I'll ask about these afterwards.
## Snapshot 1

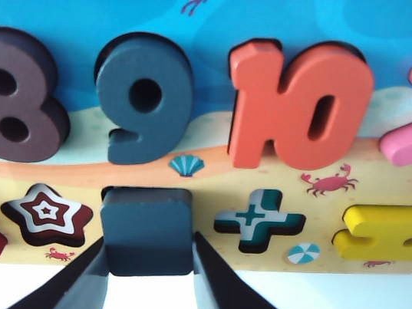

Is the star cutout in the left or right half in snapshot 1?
left
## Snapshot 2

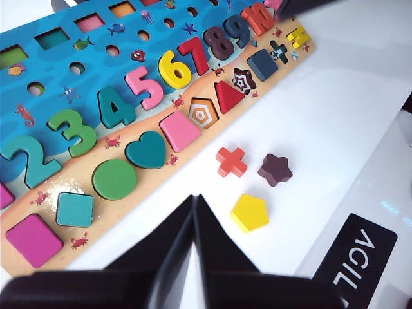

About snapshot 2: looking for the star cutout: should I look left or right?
right
